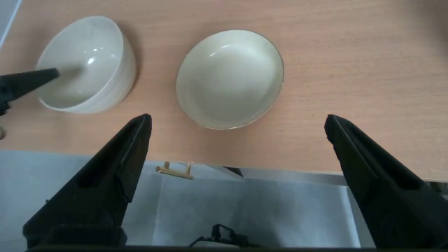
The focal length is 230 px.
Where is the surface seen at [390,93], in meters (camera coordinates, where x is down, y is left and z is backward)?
(-0.039, -0.202, -0.273)

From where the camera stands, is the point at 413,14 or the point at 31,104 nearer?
the point at 413,14

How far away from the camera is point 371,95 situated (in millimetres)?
278

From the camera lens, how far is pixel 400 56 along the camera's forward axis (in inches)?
11.14

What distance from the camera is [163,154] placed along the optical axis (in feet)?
1.102

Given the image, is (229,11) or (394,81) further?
(229,11)

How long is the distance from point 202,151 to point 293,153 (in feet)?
0.399

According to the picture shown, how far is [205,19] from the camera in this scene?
1.274ft

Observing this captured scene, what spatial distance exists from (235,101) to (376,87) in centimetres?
17.8

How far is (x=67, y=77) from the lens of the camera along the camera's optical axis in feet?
1.242

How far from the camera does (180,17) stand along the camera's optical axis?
0.402m

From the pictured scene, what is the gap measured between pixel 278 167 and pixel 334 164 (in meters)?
0.064

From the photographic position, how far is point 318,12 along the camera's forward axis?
0.335 meters

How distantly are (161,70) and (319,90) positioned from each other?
9.68 inches

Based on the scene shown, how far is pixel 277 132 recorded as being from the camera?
11.69 inches

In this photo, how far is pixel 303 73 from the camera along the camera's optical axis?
0.311 m

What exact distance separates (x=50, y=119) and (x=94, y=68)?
0.130 meters

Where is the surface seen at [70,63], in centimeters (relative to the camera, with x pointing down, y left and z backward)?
(-10.6, 25.9, -38.5)

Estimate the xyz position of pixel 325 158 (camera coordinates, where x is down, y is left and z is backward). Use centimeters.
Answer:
(3.9, -12.1, -27.2)

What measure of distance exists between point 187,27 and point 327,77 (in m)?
0.242
